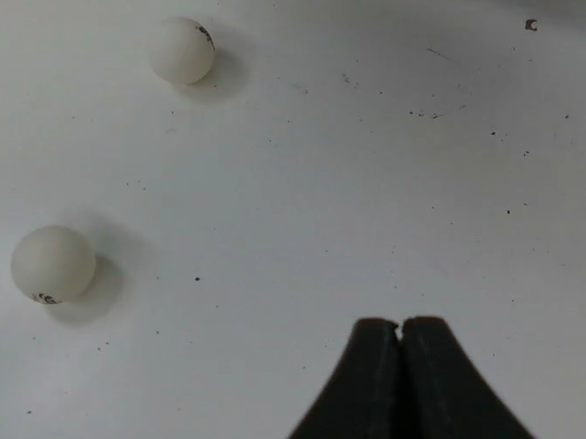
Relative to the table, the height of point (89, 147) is 0.000 m.
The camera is 0.411 m above the table.
